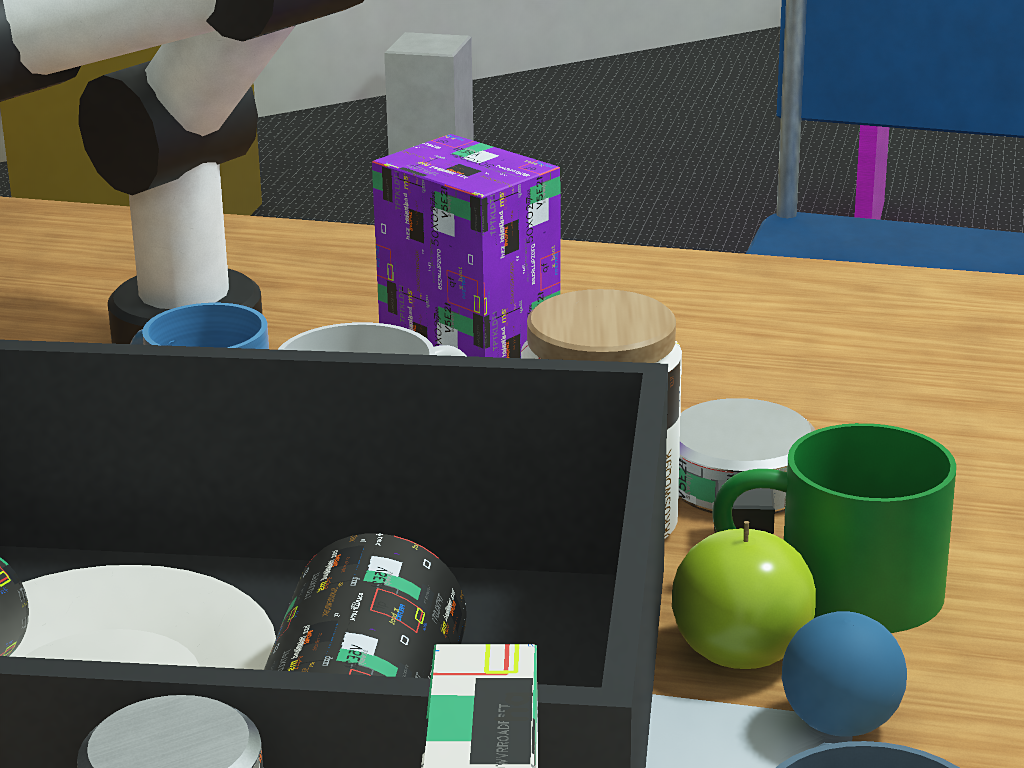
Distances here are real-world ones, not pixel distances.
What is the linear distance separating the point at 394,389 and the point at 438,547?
0.09 m

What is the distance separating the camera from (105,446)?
3.548 feet

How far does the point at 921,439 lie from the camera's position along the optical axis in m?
1.06

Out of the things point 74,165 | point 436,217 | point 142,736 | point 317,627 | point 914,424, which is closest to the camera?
point 142,736

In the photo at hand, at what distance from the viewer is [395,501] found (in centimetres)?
107.6

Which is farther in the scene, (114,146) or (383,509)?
(114,146)

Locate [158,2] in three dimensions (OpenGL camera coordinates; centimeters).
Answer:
(-19.9, 21.5, -116.7)

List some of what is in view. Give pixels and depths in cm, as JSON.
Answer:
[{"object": "mug", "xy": [864, 535], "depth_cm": 100.9}]

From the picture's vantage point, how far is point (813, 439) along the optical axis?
1064 millimetres

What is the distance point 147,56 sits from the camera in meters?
3.86

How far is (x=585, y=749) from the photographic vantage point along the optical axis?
2.558 ft

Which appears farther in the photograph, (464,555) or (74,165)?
(74,165)

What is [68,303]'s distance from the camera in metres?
1.42

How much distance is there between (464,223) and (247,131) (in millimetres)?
219

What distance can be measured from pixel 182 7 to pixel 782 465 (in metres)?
0.42

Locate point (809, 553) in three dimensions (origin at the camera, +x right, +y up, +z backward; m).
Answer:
(0.148, -0.084, -1.030)

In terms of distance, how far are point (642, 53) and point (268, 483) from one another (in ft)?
13.79

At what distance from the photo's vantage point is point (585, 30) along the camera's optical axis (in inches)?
200.37
